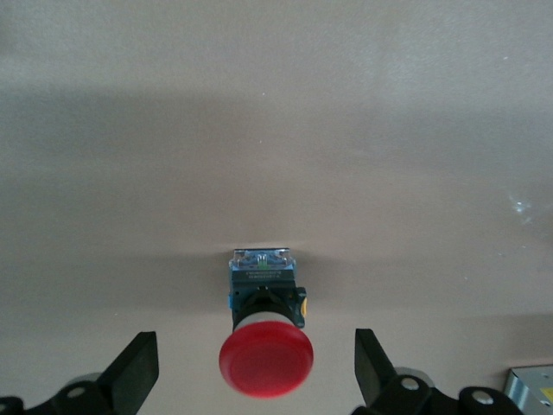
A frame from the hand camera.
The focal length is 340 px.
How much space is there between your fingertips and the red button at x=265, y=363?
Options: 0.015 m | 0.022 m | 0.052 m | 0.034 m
0.034 m
